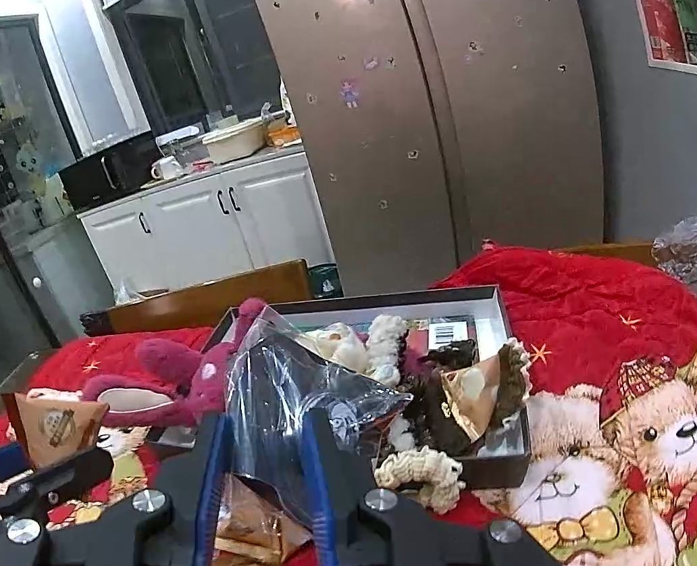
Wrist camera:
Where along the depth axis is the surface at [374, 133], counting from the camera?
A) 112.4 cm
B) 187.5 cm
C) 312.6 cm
A) 112.4 cm
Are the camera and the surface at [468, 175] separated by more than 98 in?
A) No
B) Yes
A) No
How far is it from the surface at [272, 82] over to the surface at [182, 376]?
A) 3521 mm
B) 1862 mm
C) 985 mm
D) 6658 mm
B) 1862 mm
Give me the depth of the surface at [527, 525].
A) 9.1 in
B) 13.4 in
A) 9.1 in
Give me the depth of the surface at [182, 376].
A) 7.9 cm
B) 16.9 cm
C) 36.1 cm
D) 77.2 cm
C) 36.1 cm
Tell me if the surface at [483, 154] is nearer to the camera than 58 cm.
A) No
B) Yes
A) No
